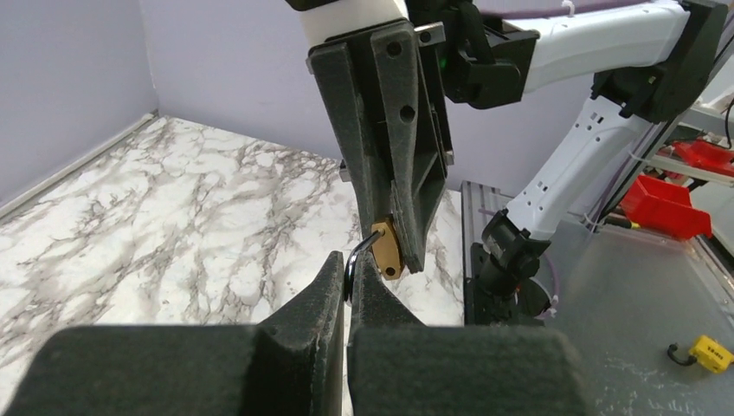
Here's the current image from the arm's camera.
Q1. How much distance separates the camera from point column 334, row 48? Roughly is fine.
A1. Around 8 inches

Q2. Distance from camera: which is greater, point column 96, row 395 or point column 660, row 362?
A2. Point column 660, row 362

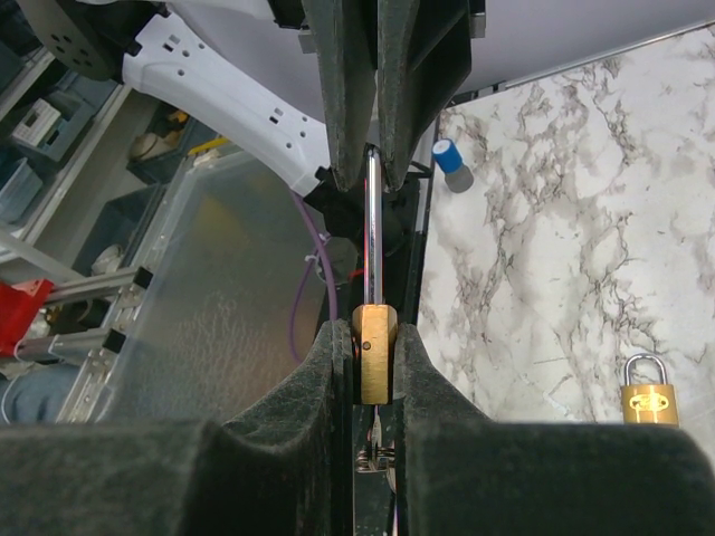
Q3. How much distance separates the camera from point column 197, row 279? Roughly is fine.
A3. Around 30 inches

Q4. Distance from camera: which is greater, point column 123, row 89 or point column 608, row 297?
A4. Point column 123, row 89

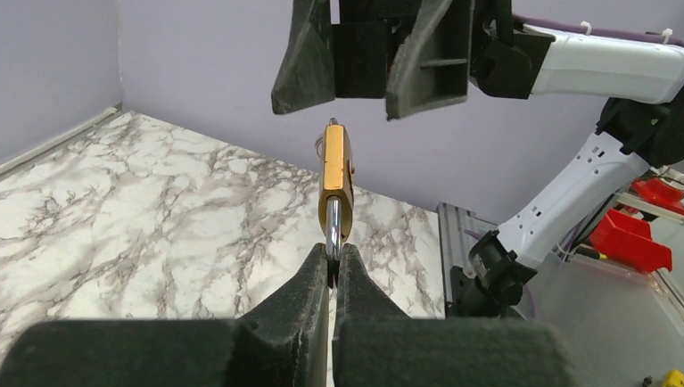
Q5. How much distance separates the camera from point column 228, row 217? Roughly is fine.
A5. Around 26 inches

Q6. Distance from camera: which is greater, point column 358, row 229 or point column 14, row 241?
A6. Point column 358, row 229

